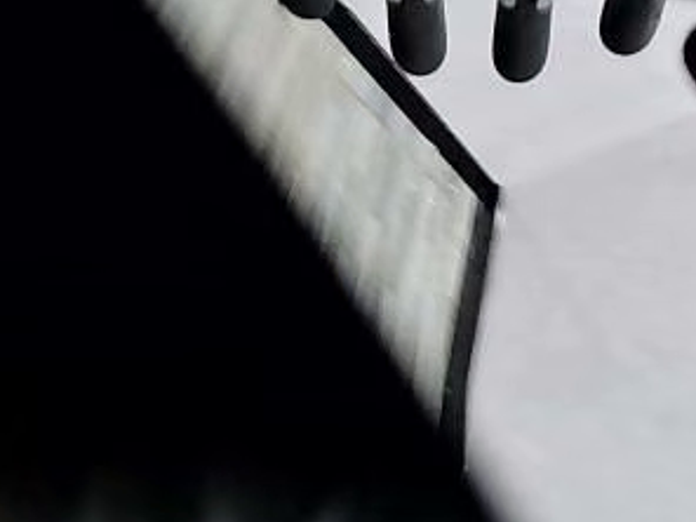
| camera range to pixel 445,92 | 97 cm. |
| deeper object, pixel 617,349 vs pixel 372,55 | Pixel 372,55. |
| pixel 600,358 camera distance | 82 cm. |
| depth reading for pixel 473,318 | 98 cm. |
